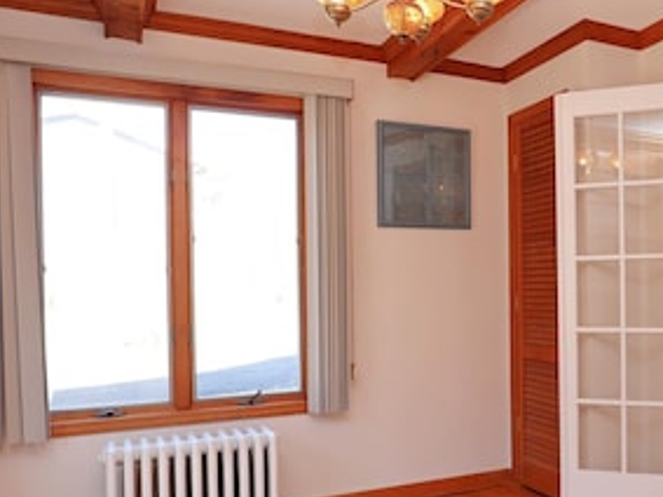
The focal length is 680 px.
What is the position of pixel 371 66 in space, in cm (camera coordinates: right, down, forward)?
(25, -98, 383)

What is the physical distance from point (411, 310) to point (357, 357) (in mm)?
401

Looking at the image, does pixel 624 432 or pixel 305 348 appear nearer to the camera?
pixel 624 432

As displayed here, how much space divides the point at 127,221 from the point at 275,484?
4.66 feet

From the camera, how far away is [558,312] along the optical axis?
3332mm

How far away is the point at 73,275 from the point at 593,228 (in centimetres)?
247

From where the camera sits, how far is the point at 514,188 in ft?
12.7

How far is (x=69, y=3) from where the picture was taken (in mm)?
3500

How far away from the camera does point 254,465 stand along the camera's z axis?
3267 mm

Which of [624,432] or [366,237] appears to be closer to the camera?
[624,432]

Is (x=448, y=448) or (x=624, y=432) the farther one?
(x=448, y=448)

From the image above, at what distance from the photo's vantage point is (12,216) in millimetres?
3287

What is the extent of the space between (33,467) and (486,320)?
7.62 feet

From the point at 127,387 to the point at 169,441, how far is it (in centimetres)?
39

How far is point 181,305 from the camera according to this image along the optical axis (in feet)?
11.7

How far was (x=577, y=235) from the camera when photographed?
3260 mm

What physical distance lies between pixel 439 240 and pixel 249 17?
1475 millimetres

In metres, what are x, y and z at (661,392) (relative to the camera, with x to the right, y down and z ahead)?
(1.60, 0.70, 3.00)

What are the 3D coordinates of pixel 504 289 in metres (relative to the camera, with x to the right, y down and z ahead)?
(1.04, 0.25, 3.95)

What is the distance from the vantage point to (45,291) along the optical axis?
3.42m

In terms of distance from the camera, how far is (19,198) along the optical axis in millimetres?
3303
